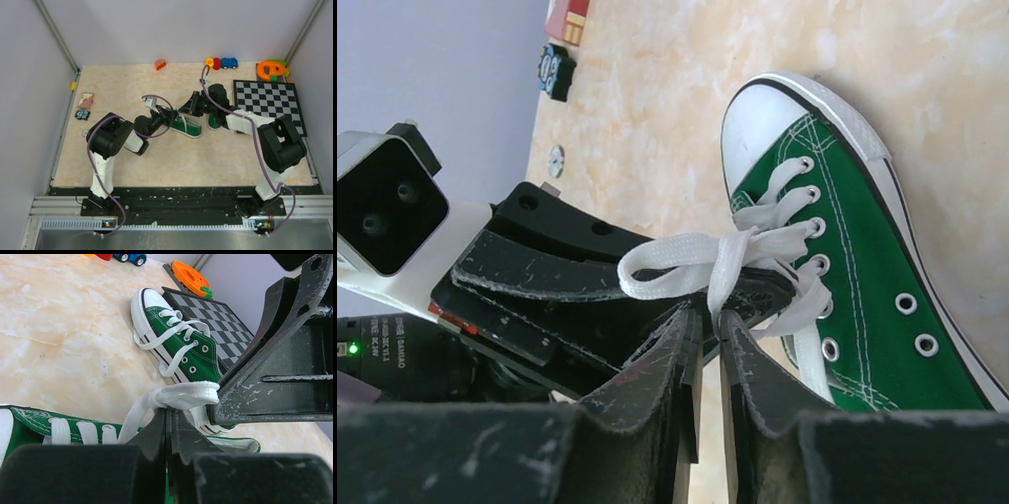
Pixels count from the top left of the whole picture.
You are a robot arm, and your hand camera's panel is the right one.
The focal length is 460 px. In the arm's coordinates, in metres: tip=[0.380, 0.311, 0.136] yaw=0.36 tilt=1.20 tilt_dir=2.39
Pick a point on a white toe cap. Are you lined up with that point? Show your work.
White toe cap: pixel (758, 127)
Going straight down, the gripper lands at: (780, 317)
Offset right in the image: about -0.042 m
Offset up in the image: about 0.097 m
Image right, in the arm's axes = (cos(yaw), sin(yaw)) = (cos(0.36), sin(0.36)) = (0.936, 0.352)
Image up, in the arm's axes = (-sin(yaw), cos(yaw)) = (-0.352, 0.936)
Move = offset right * image right + offset up * image up = -0.042 * (0.936, 0.352) + 0.097 * (-0.352, 0.936) = (-0.073, 0.076) m
New position = tip + move = (0.380, 0.311) + (-0.073, 0.076) = (0.307, 0.387) m
Distance to move = sqrt((-0.073)^2 + 0.076^2) = 0.105 m
Lined up (within 0.02 m)? 0.105 >= 0.02, so no
